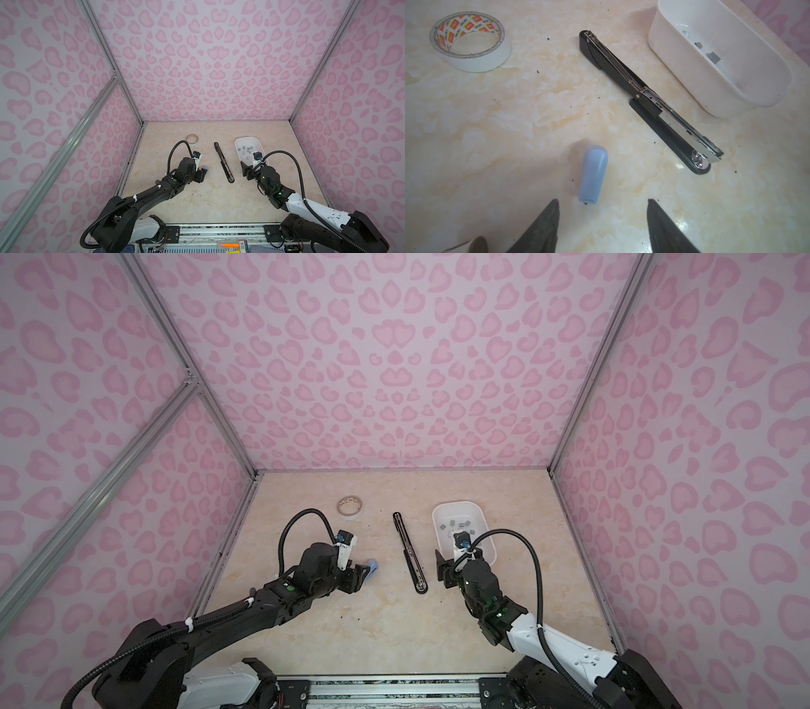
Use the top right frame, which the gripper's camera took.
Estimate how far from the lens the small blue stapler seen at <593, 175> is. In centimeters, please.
15.5 cm

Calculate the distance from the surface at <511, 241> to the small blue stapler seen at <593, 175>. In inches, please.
4.2 in

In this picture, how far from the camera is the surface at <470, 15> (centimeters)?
21.7 cm

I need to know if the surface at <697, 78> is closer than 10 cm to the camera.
No

